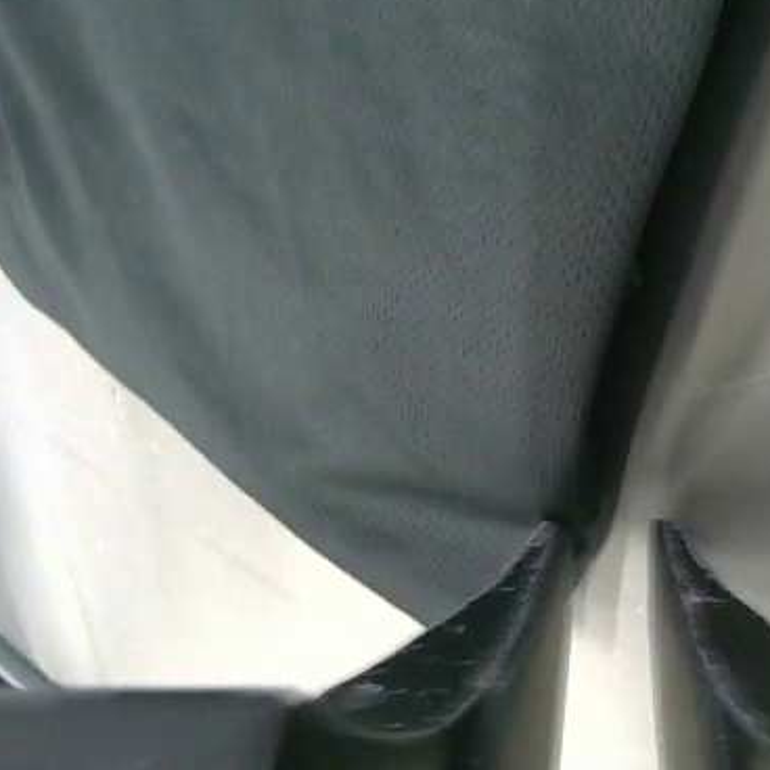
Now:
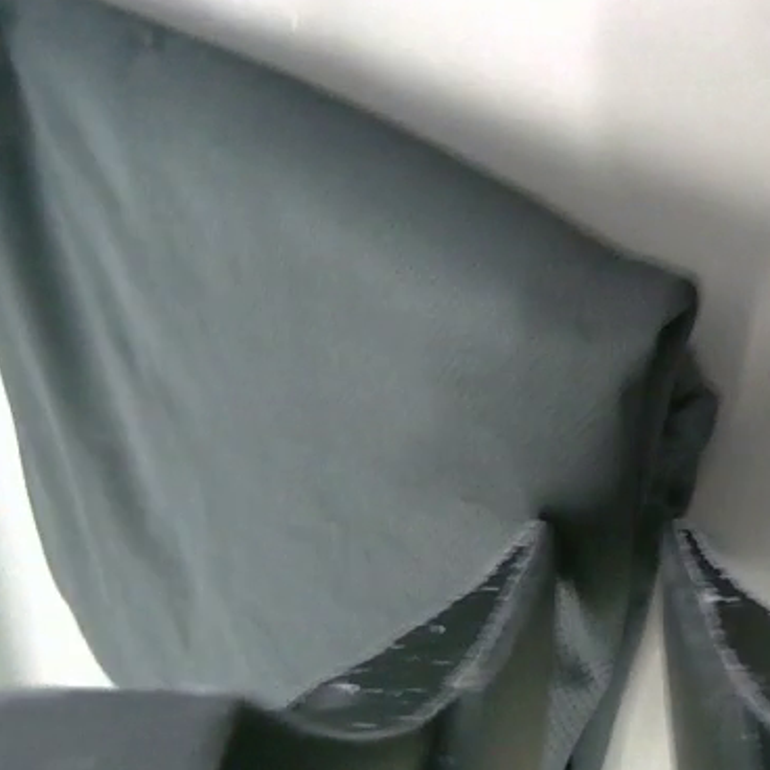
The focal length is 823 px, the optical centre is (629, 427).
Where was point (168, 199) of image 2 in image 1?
out of view
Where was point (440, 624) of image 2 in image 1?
on the gripper
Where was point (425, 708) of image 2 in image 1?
on the gripper
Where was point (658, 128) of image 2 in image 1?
out of view
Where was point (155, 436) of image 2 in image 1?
out of view
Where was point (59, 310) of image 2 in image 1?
out of view
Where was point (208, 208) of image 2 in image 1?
out of view
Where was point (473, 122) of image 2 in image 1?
out of view
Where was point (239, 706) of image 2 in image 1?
on the gripper
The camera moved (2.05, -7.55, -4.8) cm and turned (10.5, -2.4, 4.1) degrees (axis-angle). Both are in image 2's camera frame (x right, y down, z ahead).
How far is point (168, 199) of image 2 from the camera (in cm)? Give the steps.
Match in image 1: out of view, so can't triangulate
Depth ≈ 18.2 cm
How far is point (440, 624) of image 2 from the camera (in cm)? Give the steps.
Match in image 1: it moves with the camera, so can't triangulate
Depth ≈ 9.5 cm
